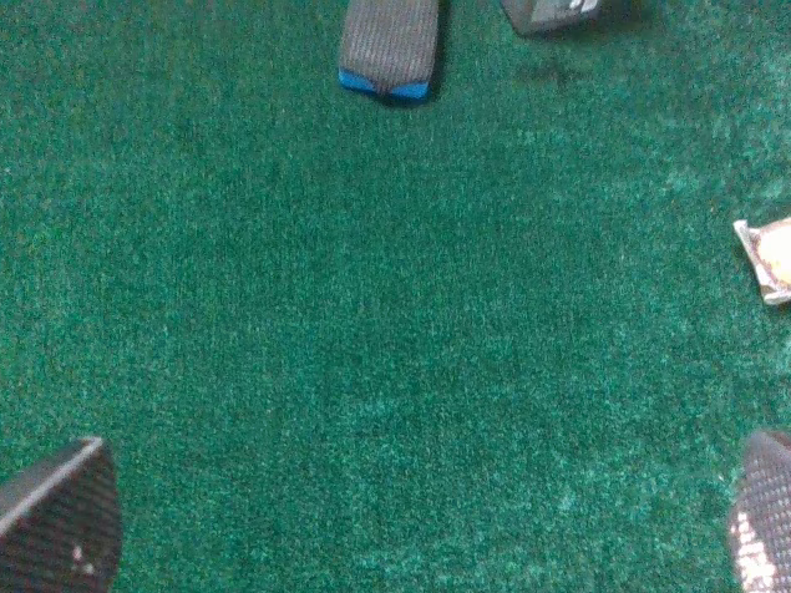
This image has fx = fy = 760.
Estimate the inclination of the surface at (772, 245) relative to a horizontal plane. 15 degrees.
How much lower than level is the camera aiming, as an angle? 67 degrees.
